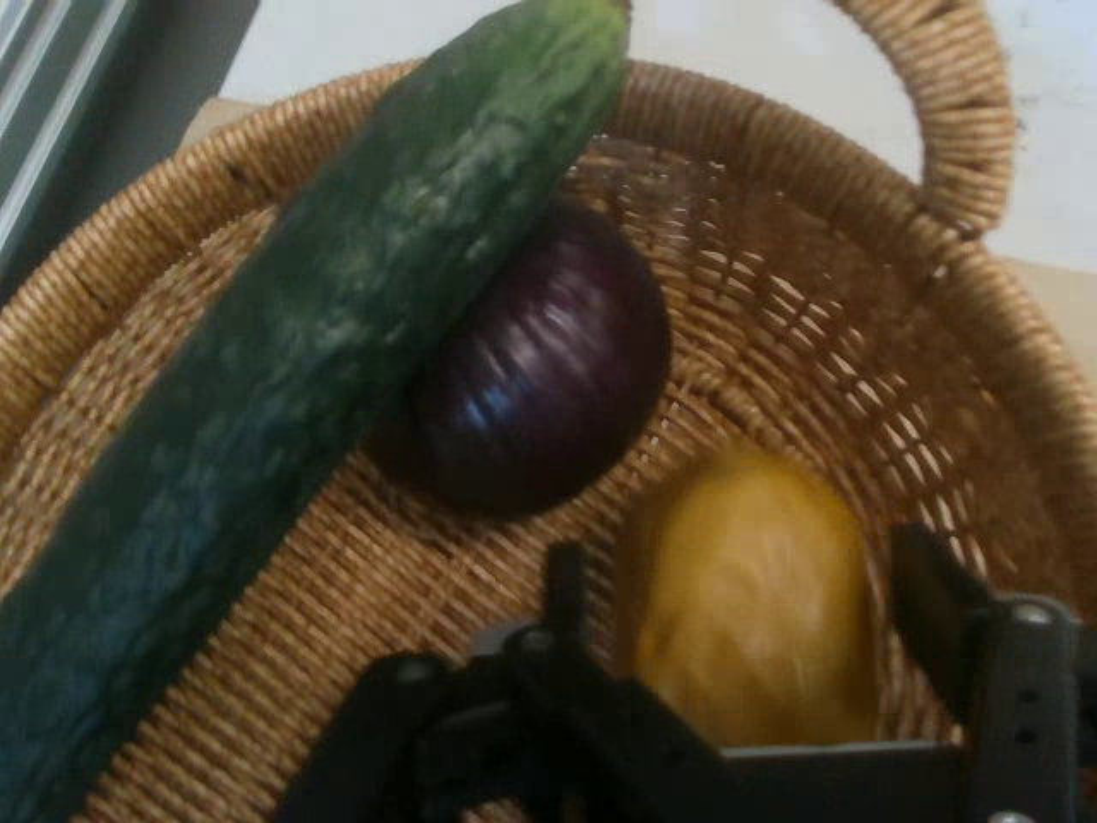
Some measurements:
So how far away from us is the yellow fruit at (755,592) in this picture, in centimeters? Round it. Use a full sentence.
In this image, the depth of the yellow fruit at (755,592) is roughly 20 cm.
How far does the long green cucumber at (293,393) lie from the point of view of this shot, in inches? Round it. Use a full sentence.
The z-distance from the camera to the long green cucumber at (293,393) is 8 in.
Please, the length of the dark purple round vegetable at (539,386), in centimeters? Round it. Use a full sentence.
The longest visible dimension of the dark purple round vegetable at (539,386) is 7 cm.
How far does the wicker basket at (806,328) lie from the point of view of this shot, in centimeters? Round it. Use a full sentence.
Measured from the camera, the wicker basket at (806,328) is 26 cm away.
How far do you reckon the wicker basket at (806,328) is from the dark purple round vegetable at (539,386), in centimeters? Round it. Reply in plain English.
Straight-line distance, the wicker basket at (806,328) to the dark purple round vegetable at (539,386): 8 cm.
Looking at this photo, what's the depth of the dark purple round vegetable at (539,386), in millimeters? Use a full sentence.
The depth of the dark purple round vegetable at (539,386) is 226 mm.
